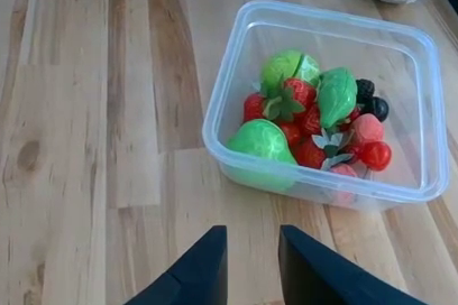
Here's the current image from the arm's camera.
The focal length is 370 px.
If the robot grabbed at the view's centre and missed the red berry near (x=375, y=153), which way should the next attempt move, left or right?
right
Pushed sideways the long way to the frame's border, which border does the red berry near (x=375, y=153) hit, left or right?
left
